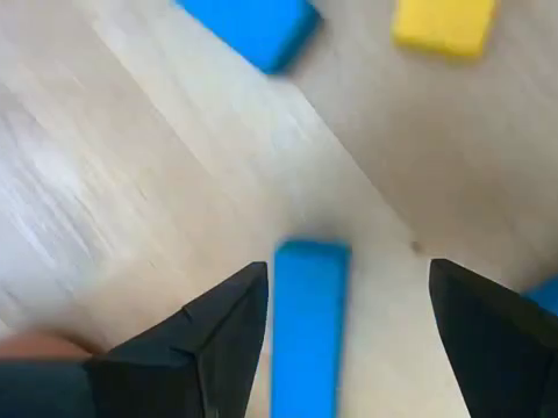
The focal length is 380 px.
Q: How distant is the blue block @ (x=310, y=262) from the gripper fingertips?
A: 0.018 m in a straight line.
